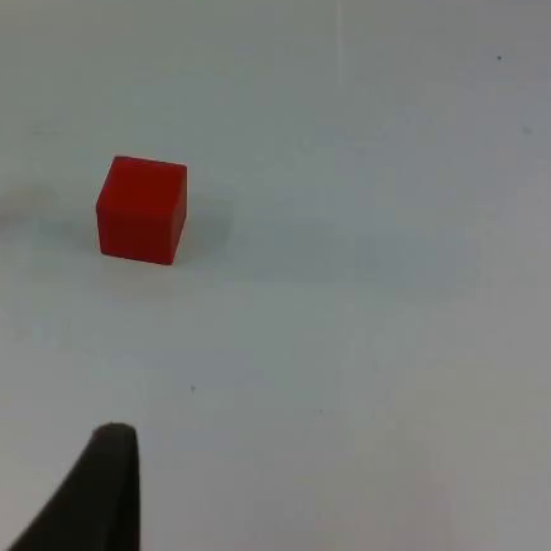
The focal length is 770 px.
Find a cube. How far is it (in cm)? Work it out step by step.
Position in the image: (143, 196)
Edges: (133, 259), (149, 161)
Apparent size = √((149 − 133)² + (259 − 161)²) = 99 px
Actual size ≈ 6.5 cm
Depth = focal length × actual size / apparent size = 770 × 6.5 / 99 = 50.6 cm
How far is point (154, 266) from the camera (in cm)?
50.6
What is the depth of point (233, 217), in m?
0.53
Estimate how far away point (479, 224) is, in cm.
52.5
